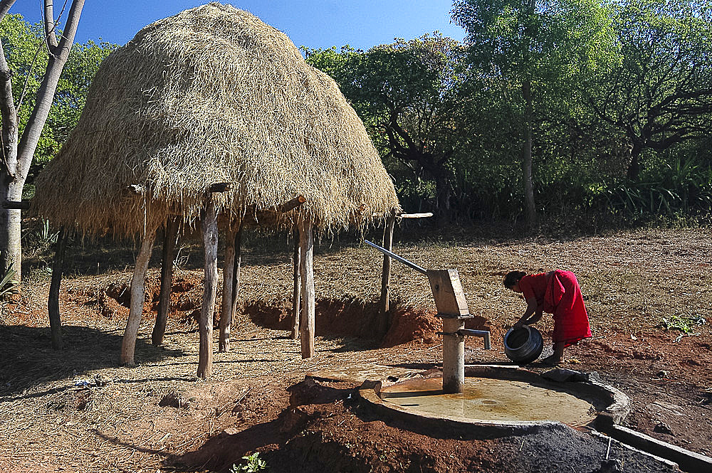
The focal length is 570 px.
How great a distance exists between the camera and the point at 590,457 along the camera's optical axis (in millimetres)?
3414

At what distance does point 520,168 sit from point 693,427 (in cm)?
1123

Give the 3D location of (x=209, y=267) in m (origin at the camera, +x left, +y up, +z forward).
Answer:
(1.57, -0.34, 6.17)

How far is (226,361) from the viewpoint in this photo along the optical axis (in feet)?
23.4

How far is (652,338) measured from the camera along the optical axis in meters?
6.79

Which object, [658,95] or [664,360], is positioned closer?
[664,360]

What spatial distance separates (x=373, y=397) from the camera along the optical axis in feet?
14.4

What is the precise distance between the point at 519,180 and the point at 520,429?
1225 centimetres

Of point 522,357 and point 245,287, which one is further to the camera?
point 245,287

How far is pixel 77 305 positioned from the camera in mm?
10641

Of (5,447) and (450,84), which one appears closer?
(5,447)

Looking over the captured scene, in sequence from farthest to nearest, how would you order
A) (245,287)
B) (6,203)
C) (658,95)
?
(658,95) → (245,287) → (6,203)

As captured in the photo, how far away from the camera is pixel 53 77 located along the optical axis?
11164 millimetres

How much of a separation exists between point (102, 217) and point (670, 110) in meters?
14.0

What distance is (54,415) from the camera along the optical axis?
5207 millimetres

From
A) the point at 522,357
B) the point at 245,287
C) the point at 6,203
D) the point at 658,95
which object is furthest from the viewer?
the point at 658,95

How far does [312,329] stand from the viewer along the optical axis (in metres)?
6.96

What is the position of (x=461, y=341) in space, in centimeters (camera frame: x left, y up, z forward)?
(-83, -82, 452)

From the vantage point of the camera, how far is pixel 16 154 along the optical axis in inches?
431

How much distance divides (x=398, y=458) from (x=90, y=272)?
37.7ft

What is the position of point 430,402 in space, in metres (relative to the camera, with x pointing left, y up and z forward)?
(-0.58, -1.29, 4.45)

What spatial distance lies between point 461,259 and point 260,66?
6606 mm

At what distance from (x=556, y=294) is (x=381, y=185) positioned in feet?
8.70
